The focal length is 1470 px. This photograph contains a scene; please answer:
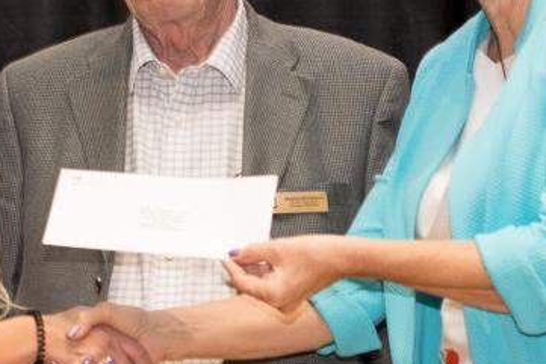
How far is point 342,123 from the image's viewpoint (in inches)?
116

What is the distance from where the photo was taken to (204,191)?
2.47 meters

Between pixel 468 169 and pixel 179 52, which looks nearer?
pixel 468 169

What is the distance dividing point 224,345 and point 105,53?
2.25 ft

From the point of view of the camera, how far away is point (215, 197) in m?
2.45

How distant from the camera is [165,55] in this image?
3.04 m

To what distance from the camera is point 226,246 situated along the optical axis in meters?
2.39

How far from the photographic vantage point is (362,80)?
2993 millimetres

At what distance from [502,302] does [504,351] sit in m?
0.11

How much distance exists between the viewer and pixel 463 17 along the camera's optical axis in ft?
13.7

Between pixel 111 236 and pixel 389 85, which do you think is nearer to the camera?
pixel 111 236

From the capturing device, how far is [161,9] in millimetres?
2964

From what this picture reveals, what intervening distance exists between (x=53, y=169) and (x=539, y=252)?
1157 mm

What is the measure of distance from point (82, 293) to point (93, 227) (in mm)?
442

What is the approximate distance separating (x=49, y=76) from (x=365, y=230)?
75 cm

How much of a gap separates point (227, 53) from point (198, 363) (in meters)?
0.64

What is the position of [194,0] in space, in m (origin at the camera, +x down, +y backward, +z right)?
(-0.37, -2.96, -0.16)

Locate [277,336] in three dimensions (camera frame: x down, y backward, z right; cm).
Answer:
(29, -278, 1)

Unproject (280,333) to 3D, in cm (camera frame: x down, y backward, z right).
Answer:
(29, -279, 1)

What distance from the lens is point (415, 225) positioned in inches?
99.1

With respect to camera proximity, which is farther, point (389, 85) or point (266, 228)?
point (389, 85)
